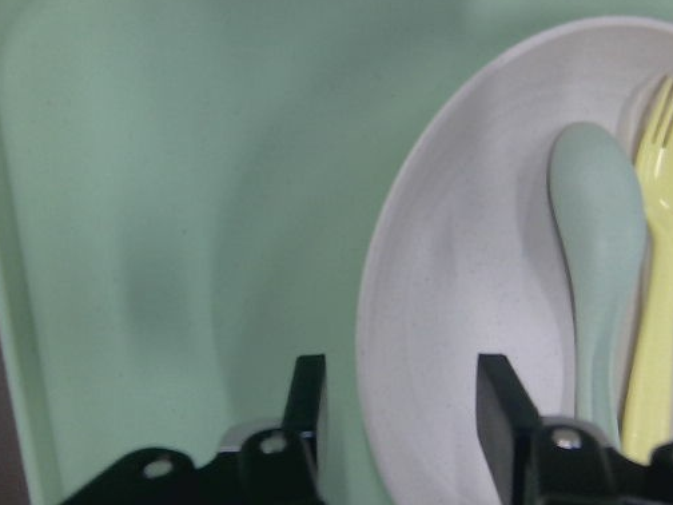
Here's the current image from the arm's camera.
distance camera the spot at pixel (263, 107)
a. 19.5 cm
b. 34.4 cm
a

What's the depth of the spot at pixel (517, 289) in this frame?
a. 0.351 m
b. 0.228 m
b

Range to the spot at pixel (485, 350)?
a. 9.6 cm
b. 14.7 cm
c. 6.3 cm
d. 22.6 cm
d

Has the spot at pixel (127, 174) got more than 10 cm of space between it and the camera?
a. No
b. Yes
b

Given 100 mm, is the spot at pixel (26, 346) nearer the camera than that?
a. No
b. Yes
a

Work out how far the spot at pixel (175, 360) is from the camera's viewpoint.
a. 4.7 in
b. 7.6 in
b

